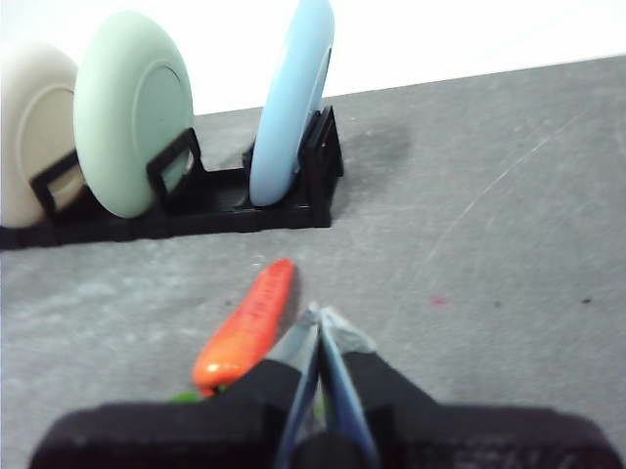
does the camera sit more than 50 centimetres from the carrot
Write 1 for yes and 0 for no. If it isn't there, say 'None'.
0
